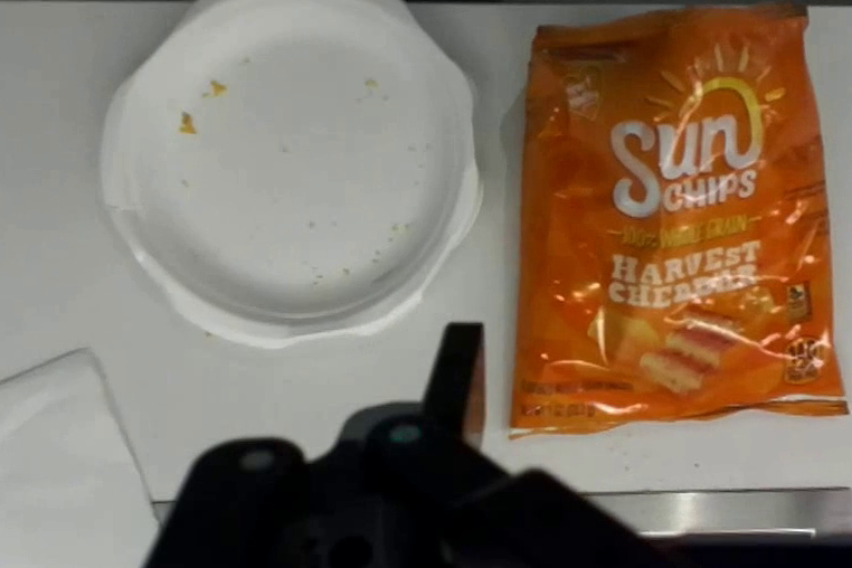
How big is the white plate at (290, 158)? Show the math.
Physical span ≈ 14.2 cm
Edge pixels: (155, 283), (435, 42)
Span in pixels = √((435 − 155)² + (283 − 42)²) = 369 px
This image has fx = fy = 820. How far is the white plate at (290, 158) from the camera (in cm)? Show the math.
Distance = focal length × physical span ÷ span in pixels = 820 × 14.2 ÷ 369 = 31.6 cm
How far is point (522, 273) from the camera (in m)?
0.312
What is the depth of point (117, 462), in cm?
31.8
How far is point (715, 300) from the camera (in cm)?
29.7
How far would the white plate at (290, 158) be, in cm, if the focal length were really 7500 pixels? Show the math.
Distance = focal length × physical span ÷ span in pixels = 7500 × 14.2 ÷ 369 = 288.6 cm
